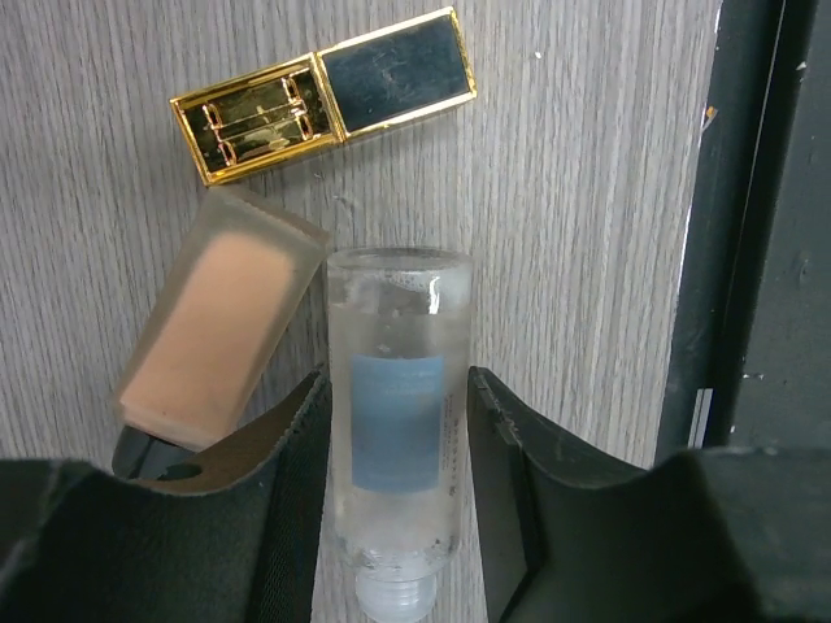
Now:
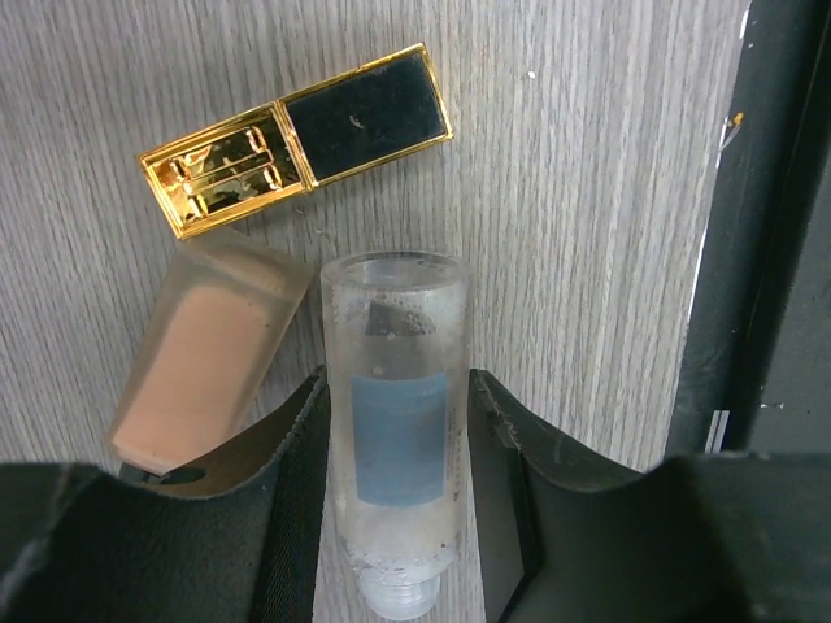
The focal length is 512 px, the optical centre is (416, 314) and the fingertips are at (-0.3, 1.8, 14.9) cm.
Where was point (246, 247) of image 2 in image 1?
[264, 207]
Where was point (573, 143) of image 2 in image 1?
[574, 119]
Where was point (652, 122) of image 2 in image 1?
[643, 103]
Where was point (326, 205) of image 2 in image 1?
[344, 170]
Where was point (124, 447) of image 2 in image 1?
[131, 406]
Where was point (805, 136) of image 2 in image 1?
[766, 128]
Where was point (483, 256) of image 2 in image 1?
[492, 225]
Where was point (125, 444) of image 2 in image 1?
[133, 403]
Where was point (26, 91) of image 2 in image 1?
[49, 44]
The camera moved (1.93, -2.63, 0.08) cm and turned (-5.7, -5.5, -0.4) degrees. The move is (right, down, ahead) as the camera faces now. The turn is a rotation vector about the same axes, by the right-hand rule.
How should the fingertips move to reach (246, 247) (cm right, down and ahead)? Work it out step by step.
Match in image 1: (264, 207)
Lens distortion: small
With the camera's turn undone = (264, 207) rotated by (5.7, 5.5, 0.4) degrees = (314, 155)
Shift in y = 155 − 247 = -92 px
Pixels from centre = 155 − 314 = -159 px
Depth = (focal length × move down − pixels from centre × move ahead) / shift = (512 × (-2.63) − (-159) × 0.08) / (-92) = (-1346.56 − (-12.72)) / (-92) = -1333.84 / (-92) = 14.5 cm
Right of the camera = (x − centre x) × depth / focal length = (246 − 416) × 14.5 / 512 = -4.8 cm
Down from the camera = (y − centre y) × depth / focal length = (247 − 314) × 14.5 / 512 = -1.9 cm
From the fingertips = (right, down, depth) − fingertips = (-4.8, -1.9, 14.5) − (-0.3, 1.8, 14.9) = (-4.5, -3.7, -0.4) cm
Would the fingertips close on that exact spot? no
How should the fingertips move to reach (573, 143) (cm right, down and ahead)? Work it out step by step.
Match in image 1: (574, 119)
Lens distortion: small
With the camera's turn undone = (574, 119) rotated by (5.7, 5.5, 0.4) degrees = (640, 51)
Shift in y = 51 − 143 = -92 px
Pixels from centre = 51 − 314 = -263 px
Depth = (focal length × move down − pixels from centre × move ahead) / shift = (512 × (-2.63) − (-263) × 0.08) / (-92) = (-1346.56 − (-21.04)) / (-92) = -1325.52 / (-92) = 14.4 cm
Right of the camera = (x − centre x) × depth / focal length = (573 − 416) × 14.4 / 512 = 4.4 cm
Down from the camera = (y − centre y) × depth / focal length = (143 − 314) × 14.4 / 512 = -4.8 cm
From the fingertips = (right, down, depth) − fingertips = (4.4, -4.8, 14.4) − (-0.3, 1.8, 14.9) = (4.7, -6.6, -0.5) cm
Would the fingertips close on that exact spot? no
